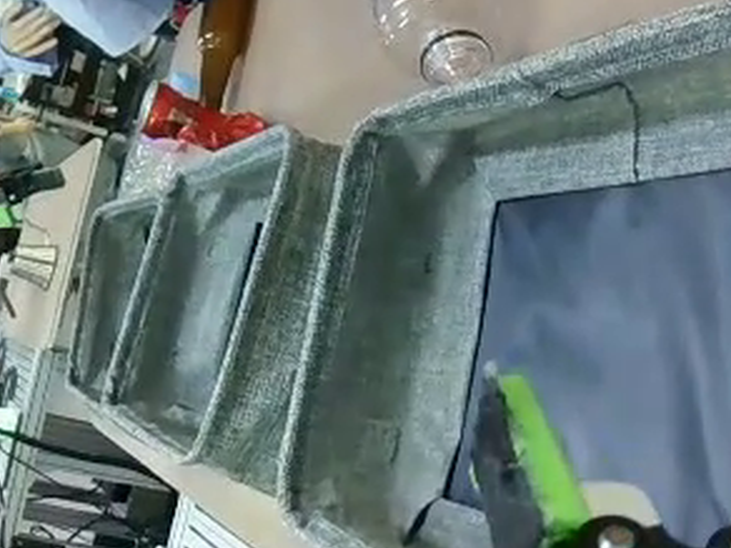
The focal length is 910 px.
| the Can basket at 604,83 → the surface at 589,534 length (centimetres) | 28.3 |
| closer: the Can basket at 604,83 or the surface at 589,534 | surface at 589,534 |
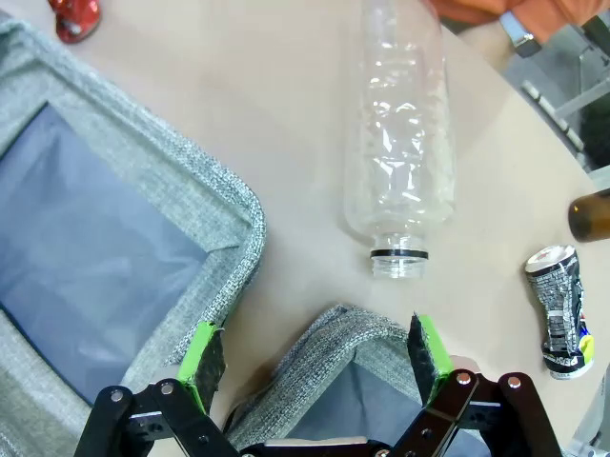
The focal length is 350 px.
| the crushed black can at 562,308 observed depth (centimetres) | 25.3 |
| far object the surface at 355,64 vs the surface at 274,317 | surface at 355,64 |
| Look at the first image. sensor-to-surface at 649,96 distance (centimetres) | 37.5 |
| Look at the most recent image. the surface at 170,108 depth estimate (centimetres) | 26.8 |
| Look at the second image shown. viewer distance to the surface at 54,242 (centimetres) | 23.3 |
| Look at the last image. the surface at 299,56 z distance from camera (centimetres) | 29.3 |
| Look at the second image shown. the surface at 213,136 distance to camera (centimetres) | 27.1 |
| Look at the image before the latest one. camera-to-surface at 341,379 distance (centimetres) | 48.9 |
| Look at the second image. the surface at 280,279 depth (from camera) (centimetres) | 26.3 |
